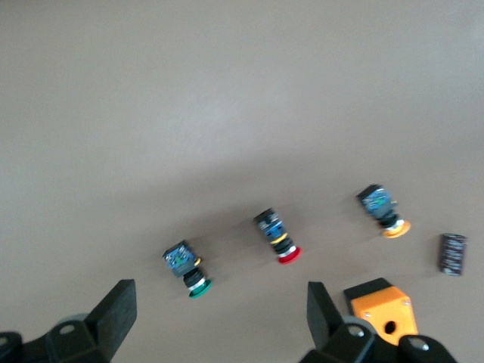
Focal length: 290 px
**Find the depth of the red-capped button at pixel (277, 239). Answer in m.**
0.415

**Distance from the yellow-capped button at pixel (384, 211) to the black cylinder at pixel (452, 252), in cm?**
13.9

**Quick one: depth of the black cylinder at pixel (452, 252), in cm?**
45.6

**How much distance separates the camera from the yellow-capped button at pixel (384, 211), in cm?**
43.4

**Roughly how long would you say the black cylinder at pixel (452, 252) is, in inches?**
2.6

